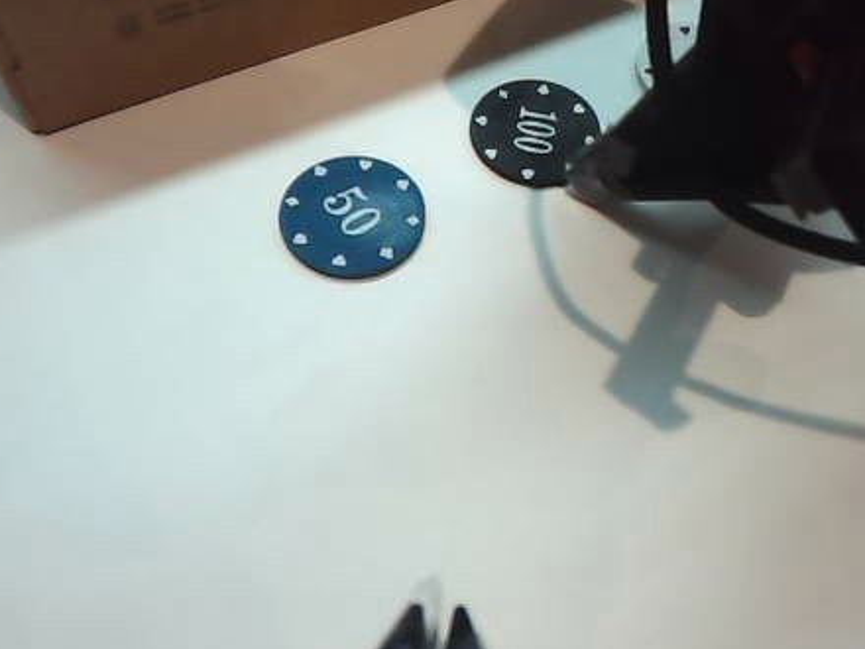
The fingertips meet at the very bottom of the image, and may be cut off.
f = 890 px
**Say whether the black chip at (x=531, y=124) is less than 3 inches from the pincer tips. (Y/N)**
N.

